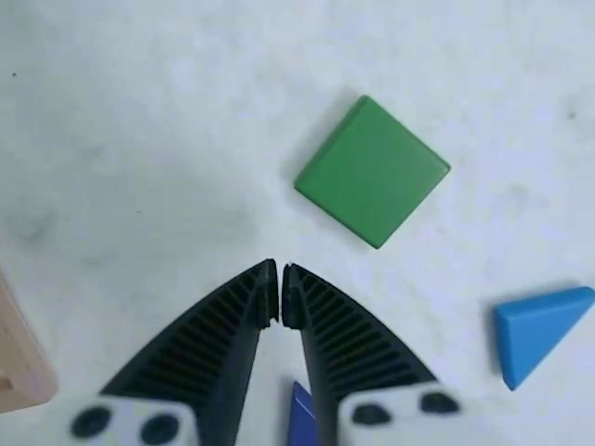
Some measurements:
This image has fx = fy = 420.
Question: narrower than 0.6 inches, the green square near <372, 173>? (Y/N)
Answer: N

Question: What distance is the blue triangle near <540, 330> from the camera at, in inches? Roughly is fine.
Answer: It's 6 inches away.

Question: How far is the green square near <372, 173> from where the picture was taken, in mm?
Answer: Its depth is about 135 millimeters.

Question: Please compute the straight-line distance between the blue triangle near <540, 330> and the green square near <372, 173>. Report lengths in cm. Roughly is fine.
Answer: The distance is about 9 centimeters.

